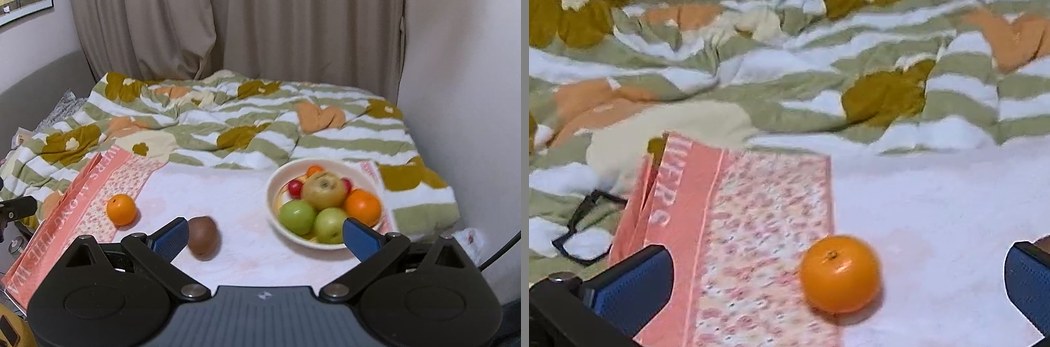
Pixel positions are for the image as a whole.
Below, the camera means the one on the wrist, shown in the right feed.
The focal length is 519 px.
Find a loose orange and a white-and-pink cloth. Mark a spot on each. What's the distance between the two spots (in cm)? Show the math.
Loose orange: at (840, 273), depth ≈ 34.2 cm
White-and-pink cloth: at (949, 203), depth ≈ 44.4 cm
Offset in the image plane ≈ 10.2 cm
Depth offset = 44.4 − 34.2 = 10.2 cm
Straight-line distance = √(offset in the image plane² + depth offset²) = √(10.2² + 10.2²) = 14.4 cm
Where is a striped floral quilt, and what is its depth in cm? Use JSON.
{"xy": [769, 78], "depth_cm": 97.4}
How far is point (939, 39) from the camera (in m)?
1.017
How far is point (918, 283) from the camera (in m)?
0.379
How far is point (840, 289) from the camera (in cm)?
34.0
